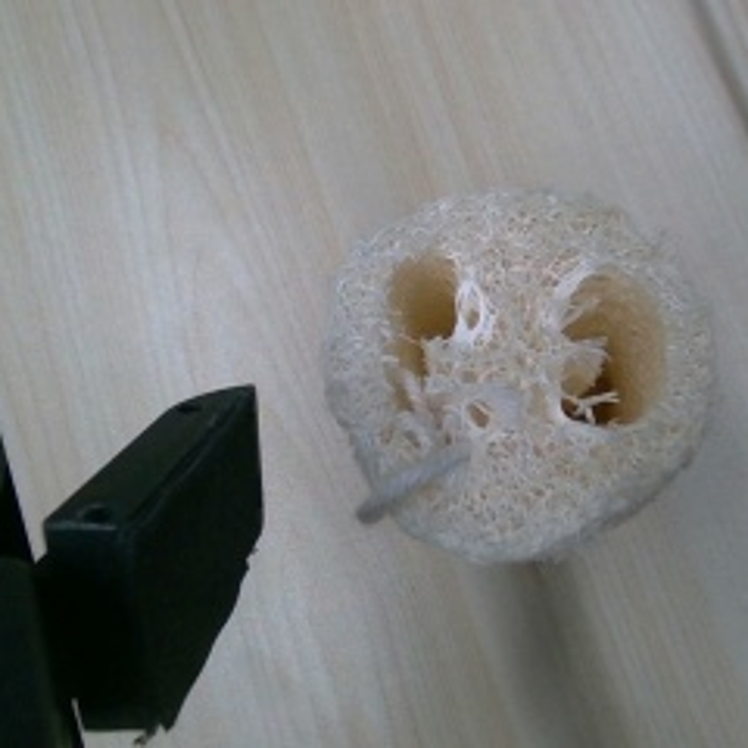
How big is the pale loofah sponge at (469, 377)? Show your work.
True size ≈ 5.8 cm
Endpoints: (328, 377), (712, 377)
Size in pixels = 712 - 328 = 384 px
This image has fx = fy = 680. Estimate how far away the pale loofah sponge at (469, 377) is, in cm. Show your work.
Distance from the camera = focal length * true size / size in pixels = 680 * 5.8 / 384 = 10.3 cm
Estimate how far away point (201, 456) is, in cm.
7.9
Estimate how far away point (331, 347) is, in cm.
10.3
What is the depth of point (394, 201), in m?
0.19
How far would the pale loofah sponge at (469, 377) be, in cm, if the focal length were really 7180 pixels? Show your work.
Distance from the camera = focal length * true size / size in pixels = 7180 * 5.8 / 384 = 108.4 cm
